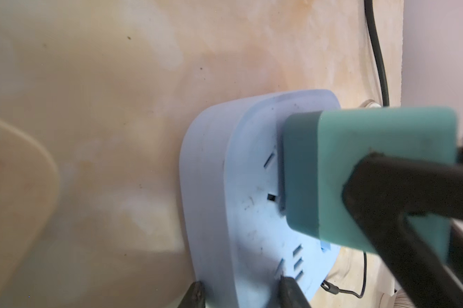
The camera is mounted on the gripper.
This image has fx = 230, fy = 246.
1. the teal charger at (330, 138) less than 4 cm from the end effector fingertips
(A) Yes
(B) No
(B)
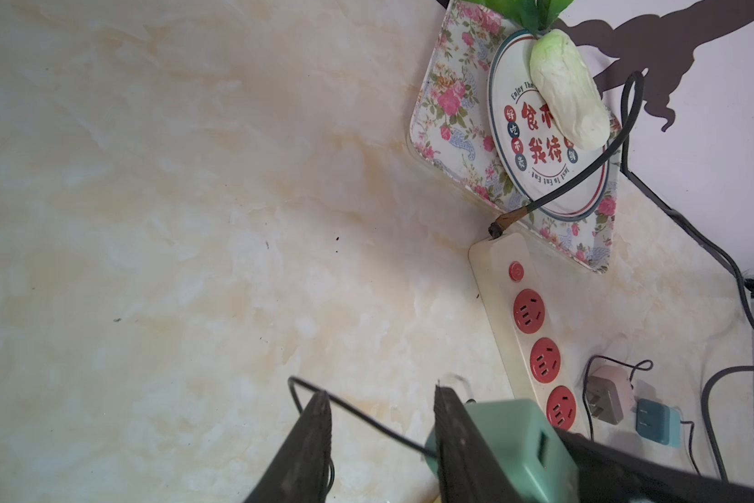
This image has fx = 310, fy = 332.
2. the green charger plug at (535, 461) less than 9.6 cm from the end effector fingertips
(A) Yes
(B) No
(A)
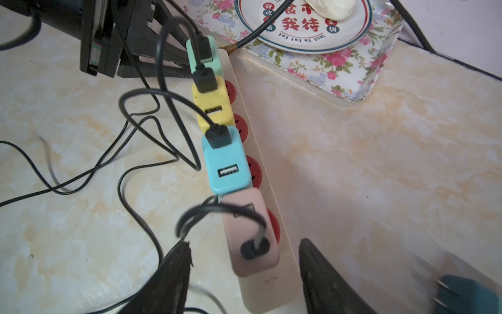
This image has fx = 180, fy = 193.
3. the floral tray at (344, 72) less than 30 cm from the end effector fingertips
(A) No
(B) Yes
(B)
